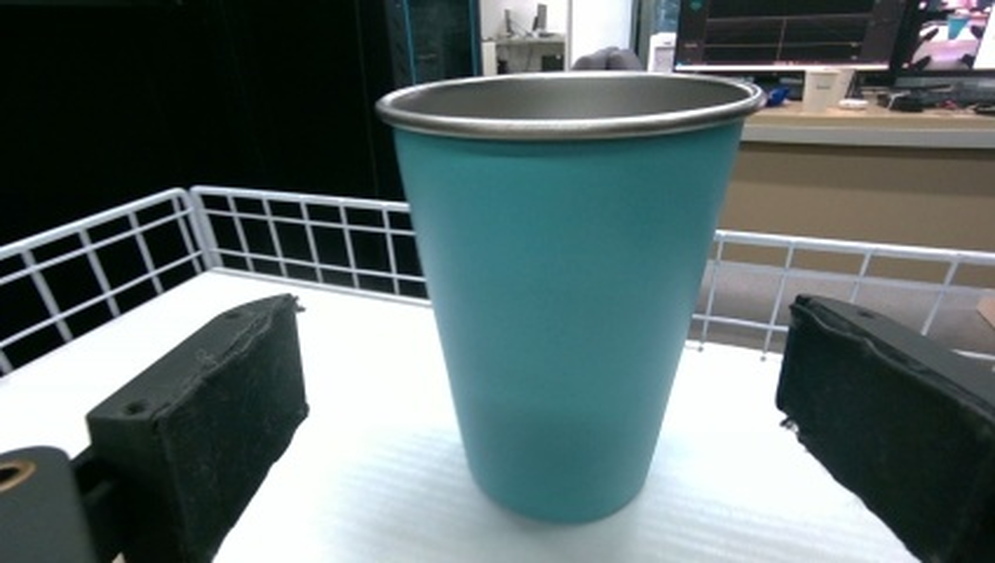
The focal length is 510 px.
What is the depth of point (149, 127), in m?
1.127
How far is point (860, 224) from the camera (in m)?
1.299
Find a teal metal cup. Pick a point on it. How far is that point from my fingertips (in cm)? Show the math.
Where the fingertips would meet: pixel (536, 310), depth ~ 11.2 cm
Teal metal cup: pixel (564, 308), depth ~ 10.3 cm
Forward = object depth - fingertip depth = 10.3 - 11.2 = -0.9 cm
Right of the fingertips ~ 0.5 cm
Down from the fingertips ~ -0.1 cm
Straight-line distance = sqrt(forward**2 + right**2 + down**2) = sqrt((-0.9)**2 + 0.5**2 + (-0.1)**2) = 1.0 cm
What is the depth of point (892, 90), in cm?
142.2
